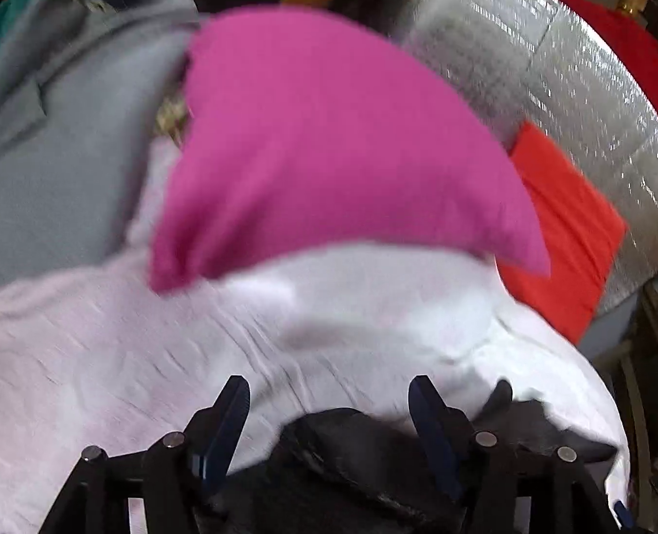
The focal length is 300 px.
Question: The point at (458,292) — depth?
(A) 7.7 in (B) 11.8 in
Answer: (B)

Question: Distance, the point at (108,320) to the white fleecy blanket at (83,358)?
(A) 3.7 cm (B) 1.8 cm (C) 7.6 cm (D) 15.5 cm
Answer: (A)

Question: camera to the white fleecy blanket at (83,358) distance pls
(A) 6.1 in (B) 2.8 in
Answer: (A)

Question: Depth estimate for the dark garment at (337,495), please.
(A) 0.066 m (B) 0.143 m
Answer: (B)

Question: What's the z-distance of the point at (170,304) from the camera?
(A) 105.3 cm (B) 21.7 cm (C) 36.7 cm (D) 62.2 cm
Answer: (B)

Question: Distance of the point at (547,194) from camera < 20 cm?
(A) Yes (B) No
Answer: (B)

